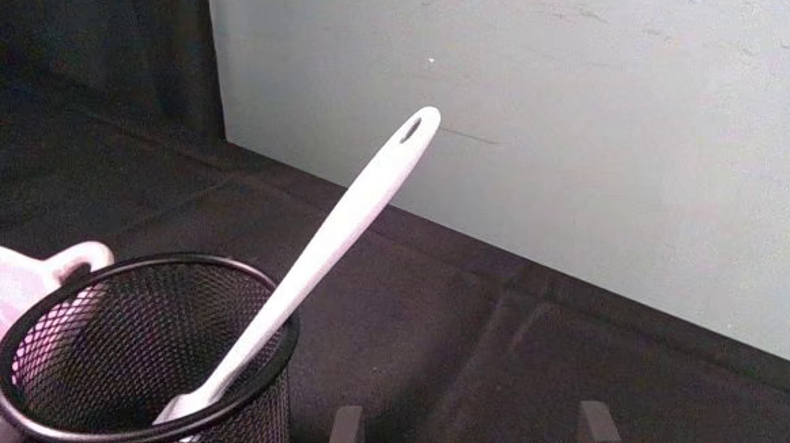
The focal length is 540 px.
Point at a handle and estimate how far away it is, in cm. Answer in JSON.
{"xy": [375, 185], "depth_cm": 14.7}
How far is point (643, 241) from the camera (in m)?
0.69
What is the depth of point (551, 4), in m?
0.62
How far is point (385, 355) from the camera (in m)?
0.32
